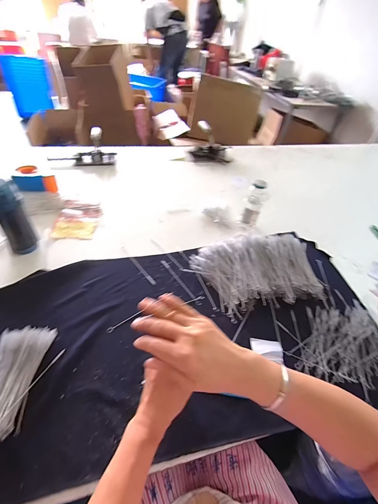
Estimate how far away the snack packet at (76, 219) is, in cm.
80.7
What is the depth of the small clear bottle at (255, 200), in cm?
83.8
